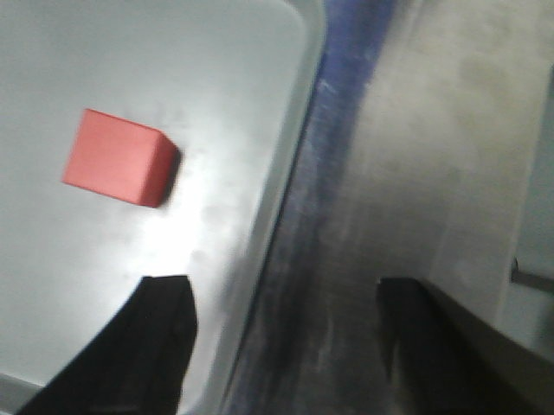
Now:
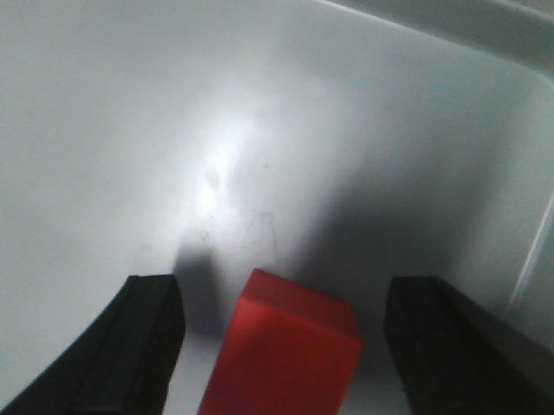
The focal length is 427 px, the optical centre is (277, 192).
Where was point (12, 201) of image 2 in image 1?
out of view
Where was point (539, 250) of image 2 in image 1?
[289, 115]
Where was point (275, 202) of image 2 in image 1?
[127, 98]
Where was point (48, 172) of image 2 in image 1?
out of view
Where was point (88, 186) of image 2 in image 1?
out of view
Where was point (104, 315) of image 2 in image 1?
on the gripper
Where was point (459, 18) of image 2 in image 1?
out of view
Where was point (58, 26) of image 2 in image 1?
out of view
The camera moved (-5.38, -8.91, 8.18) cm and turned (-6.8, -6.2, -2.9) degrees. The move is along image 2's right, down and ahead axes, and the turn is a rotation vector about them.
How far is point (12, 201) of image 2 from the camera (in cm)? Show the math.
In image 1: out of view, so can't triangulate
Estimated depth ≈ 17.1 cm
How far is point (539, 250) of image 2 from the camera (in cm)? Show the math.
In image 1: (289, 115)
Lens distortion: small
With the camera's turn undone = (289, 115) rotated by (6.8, 6.2, 2.9) degrees = (342, 62)
Parallax in x = 342 − 539 = -197 px
Pixels from centre = 342 − 277 = 65 px
Depth = (focal length × move right − pixels from centre × move ahead) / parallax = (427 × (-5.38) − 65 × 8.18) / (-197) = (-2297.26 − 531.7) / (-197) = -2828.96 / (-197) = 14.4 cm
